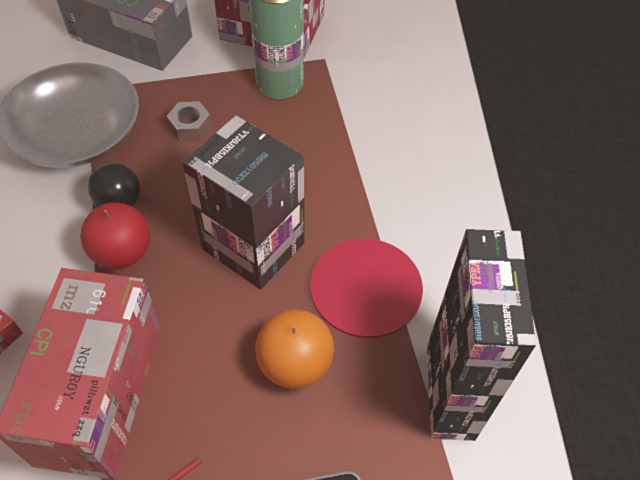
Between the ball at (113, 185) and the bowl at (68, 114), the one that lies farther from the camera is the bowl.
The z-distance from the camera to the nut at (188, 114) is 74 cm.
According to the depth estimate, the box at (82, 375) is 50 cm from the camera.
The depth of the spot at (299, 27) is 70 cm.
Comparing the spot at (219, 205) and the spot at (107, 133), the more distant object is the spot at (107, 133).
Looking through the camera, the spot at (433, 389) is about 56 cm away.
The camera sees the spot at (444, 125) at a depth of 75 cm.
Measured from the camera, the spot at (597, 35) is 209 cm away.
